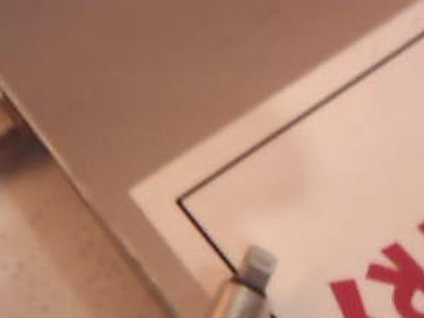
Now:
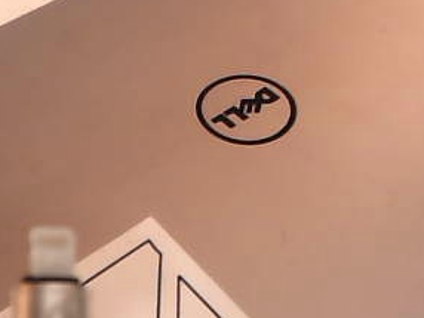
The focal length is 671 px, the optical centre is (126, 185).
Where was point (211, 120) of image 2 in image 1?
out of view
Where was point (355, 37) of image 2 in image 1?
out of view
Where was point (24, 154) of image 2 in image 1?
out of view
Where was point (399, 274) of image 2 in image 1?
out of view
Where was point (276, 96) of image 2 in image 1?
out of view
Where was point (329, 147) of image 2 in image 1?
out of view
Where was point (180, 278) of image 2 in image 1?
out of view
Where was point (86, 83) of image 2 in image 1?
out of view
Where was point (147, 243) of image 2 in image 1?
out of view
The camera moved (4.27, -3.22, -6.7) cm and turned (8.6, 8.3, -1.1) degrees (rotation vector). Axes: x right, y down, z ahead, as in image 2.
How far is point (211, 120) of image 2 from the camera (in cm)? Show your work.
Same point in image 1: out of view, so can't triangulate
Depth by eye ≈ 26.8 cm
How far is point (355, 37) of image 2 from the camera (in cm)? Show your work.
Same point in image 1: out of view, so can't triangulate
Depth by eye ≈ 29.5 cm
